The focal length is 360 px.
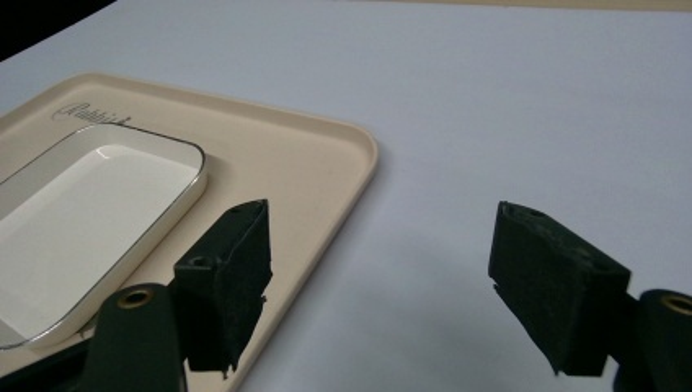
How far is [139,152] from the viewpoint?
28.6cm

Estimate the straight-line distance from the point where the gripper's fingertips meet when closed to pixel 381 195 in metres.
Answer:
0.109

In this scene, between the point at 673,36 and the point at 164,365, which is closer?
the point at 164,365

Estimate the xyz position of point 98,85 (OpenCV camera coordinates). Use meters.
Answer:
(-0.269, -0.120, 0.384)

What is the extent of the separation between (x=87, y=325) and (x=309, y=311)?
0.124m

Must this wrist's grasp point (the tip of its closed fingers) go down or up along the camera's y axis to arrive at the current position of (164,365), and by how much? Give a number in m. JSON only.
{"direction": "down", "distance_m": 0.017}

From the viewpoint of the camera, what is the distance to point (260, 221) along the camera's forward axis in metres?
0.086

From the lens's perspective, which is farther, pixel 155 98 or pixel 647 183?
pixel 155 98

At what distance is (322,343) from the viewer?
0.546 ft

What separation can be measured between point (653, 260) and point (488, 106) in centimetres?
13.8

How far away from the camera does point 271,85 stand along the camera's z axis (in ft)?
1.077

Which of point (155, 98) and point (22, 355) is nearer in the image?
point (22, 355)

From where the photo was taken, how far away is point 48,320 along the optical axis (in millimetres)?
198

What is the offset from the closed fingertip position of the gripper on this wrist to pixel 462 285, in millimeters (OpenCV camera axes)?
(49, 37, 61)

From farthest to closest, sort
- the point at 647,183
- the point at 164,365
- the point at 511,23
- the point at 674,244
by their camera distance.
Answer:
1. the point at 511,23
2. the point at 647,183
3. the point at 674,244
4. the point at 164,365

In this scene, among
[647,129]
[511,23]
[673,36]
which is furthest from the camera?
[511,23]

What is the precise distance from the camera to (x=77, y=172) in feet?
0.938

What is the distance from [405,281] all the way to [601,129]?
0.165m

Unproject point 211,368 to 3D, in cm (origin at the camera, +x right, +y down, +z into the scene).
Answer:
(-2.7, 3.4, 7.0)

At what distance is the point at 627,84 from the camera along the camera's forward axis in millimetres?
248

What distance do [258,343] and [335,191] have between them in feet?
0.326

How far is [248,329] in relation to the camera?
3.12 inches

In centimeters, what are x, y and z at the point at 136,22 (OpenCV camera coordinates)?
(-30.3, -25.1, 50.9)

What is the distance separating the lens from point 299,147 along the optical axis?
10.11 inches

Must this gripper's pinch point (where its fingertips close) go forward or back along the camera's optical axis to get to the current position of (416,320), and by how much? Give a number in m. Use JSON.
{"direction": "forward", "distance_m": 0.054}

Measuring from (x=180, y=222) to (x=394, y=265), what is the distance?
0.141m
